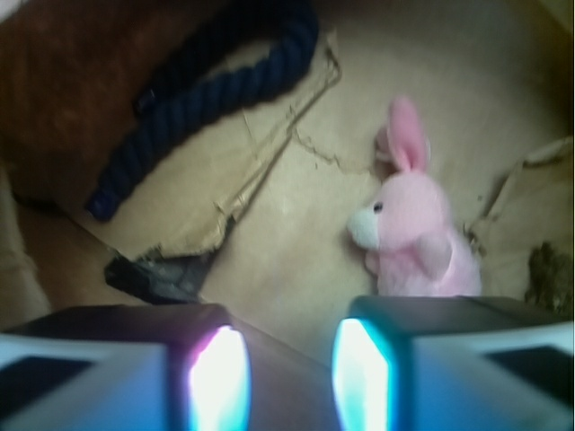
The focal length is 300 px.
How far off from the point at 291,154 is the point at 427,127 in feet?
0.22

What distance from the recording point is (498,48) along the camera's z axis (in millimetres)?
136

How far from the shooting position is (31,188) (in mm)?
131

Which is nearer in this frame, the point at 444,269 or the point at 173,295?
the point at 444,269

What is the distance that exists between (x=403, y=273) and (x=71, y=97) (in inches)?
6.80

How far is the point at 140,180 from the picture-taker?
14.7cm

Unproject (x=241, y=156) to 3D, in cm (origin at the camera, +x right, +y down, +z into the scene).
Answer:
(-1.6, -3.1, 14.6)

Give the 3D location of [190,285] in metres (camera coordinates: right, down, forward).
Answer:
(-0.039, 0.030, 0.137)

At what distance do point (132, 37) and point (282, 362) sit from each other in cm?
18.1

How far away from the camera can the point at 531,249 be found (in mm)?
128

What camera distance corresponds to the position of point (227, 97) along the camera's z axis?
0.454 feet

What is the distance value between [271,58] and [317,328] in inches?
4.94

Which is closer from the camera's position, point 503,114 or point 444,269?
point 444,269

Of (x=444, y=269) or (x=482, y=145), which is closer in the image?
(x=444, y=269)

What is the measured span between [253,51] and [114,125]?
8.2cm

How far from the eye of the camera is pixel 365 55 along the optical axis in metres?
0.15

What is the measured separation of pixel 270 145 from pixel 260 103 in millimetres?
23

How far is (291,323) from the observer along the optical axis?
0.446 feet

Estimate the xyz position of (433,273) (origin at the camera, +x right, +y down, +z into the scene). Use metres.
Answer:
(0.058, 0.020, 0.106)

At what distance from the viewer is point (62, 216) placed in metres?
0.14

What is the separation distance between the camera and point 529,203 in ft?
0.42
